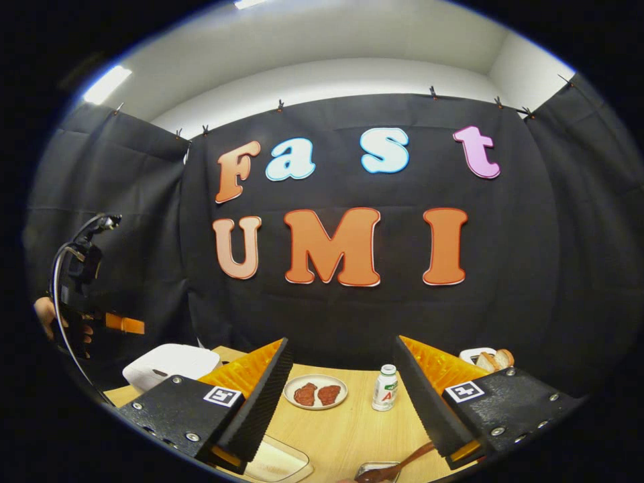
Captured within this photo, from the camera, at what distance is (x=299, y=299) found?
2.692 ft

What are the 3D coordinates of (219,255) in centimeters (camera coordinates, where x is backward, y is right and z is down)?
(-99.1, -51.9, 8.0)

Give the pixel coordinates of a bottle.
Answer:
(385, 387)

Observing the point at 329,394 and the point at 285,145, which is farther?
the point at 285,145

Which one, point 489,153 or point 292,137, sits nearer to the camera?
point 489,153

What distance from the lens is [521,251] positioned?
533 millimetres

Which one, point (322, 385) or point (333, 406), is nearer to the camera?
point (333, 406)

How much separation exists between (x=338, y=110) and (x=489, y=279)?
103.6 centimetres

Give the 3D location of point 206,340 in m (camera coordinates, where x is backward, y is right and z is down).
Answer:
(-1.114, -0.778, 0.724)

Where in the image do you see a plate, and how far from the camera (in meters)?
(314, 392), 0.515 meters

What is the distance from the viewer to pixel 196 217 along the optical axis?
3.663 feet

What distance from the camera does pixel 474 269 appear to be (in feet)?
1.993

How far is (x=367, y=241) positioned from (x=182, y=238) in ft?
3.734

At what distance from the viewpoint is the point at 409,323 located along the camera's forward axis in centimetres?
67.7

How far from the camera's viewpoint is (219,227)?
1.005 meters

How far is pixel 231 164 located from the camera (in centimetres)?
99.7

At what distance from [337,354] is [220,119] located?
5.810 feet

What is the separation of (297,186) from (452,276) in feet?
2.341

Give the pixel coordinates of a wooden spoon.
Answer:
(416, 455)

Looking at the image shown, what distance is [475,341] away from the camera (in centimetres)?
58.1
